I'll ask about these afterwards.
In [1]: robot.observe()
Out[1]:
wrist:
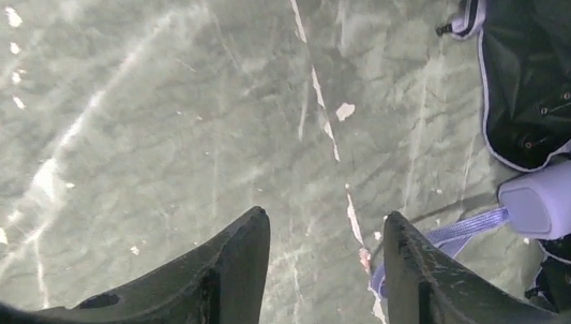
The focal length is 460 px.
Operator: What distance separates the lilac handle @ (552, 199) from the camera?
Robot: 170 mm
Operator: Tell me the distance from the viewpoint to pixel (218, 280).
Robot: 90 mm
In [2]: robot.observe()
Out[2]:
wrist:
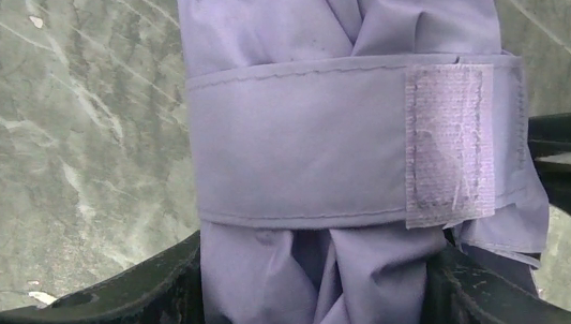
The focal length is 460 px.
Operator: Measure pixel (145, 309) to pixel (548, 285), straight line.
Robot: 157 mm
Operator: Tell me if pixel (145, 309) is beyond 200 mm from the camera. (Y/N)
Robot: N
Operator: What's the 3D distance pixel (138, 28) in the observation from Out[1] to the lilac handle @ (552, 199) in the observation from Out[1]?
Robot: 174 mm
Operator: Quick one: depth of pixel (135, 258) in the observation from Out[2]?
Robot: 157 mm
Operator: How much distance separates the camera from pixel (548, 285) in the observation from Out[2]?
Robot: 169 mm
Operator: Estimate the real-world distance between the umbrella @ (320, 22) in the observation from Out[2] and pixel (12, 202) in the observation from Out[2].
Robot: 118 mm
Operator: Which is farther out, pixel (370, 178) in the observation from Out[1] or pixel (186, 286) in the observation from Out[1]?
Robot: Pixel (370, 178) in the observation from Out[1]
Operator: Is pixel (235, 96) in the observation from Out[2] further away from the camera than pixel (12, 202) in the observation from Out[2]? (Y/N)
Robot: N
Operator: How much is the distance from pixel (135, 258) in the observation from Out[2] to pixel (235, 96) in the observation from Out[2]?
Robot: 90 mm
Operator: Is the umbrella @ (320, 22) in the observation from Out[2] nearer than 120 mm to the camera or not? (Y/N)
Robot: Y
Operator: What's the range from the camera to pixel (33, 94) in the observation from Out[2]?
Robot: 145 mm
